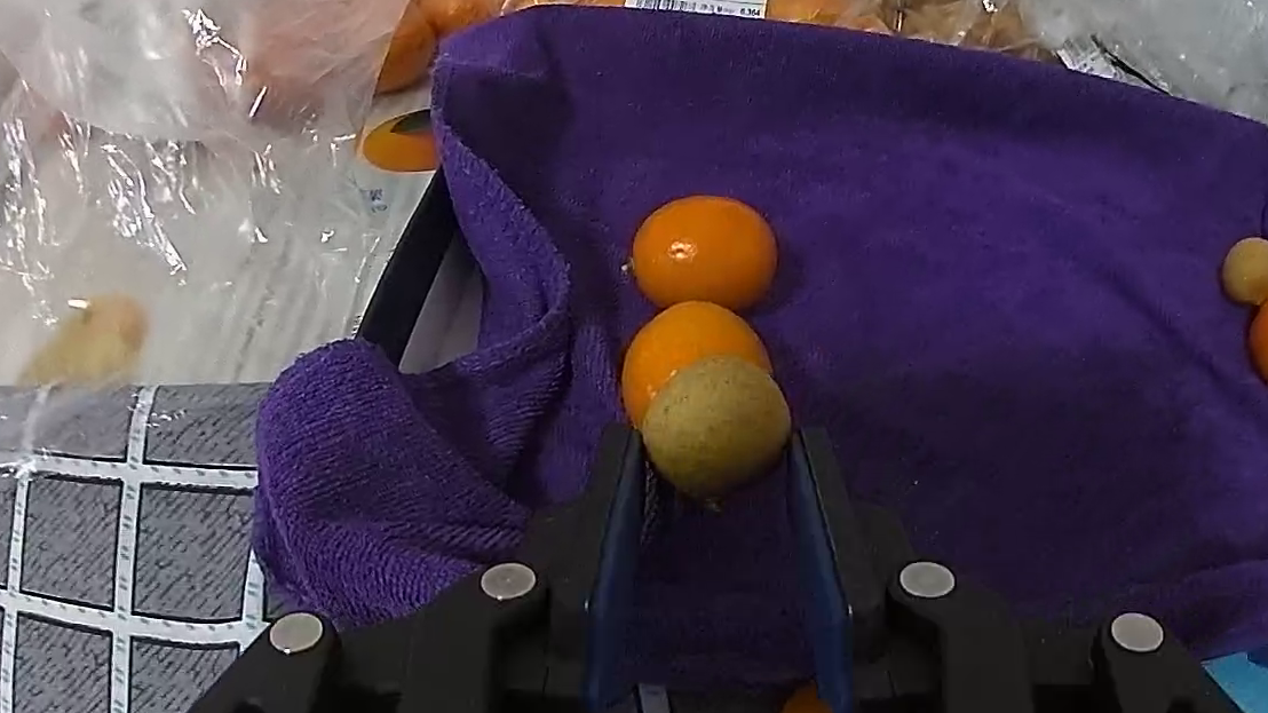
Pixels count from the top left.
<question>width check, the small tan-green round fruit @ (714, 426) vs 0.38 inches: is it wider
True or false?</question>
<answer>true</answer>
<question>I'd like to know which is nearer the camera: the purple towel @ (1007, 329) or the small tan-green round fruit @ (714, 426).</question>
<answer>the small tan-green round fruit</answer>
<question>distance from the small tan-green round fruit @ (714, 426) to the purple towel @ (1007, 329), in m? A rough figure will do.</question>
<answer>approximately 0.12 meters</answer>
